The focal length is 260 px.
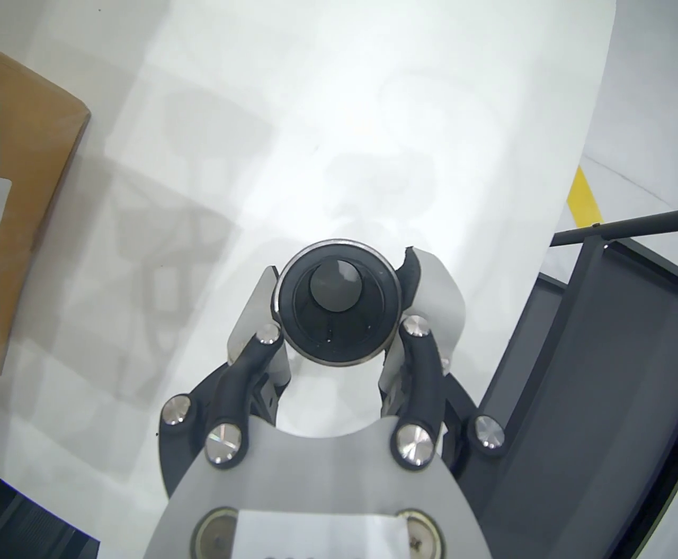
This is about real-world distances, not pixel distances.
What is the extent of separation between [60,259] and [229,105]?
16.8 cm

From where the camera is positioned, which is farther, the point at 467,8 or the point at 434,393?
the point at 467,8

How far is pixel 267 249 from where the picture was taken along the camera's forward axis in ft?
0.56

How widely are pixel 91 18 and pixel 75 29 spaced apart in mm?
16

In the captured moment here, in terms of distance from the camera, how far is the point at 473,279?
166 mm

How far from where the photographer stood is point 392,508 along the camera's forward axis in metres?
0.05

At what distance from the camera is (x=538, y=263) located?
164 mm

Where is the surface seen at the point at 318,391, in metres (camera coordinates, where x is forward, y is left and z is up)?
(0.173, 0.008, -0.084)

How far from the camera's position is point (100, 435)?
0.596 ft

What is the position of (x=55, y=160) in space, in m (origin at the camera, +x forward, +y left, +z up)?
(0.167, 0.196, 0.079)

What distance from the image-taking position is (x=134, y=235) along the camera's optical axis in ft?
0.57

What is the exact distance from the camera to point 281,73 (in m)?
0.17

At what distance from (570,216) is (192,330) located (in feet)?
3.71

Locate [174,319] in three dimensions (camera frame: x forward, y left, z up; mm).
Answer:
(175, 108, -34)

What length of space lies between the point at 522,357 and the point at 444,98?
0.86 metres

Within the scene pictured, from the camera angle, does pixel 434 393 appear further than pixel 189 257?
No

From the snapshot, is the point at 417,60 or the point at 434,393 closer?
the point at 434,393

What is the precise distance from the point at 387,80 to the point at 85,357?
294 mm

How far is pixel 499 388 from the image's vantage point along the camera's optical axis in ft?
2.41

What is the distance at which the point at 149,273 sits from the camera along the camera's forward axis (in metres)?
0.17
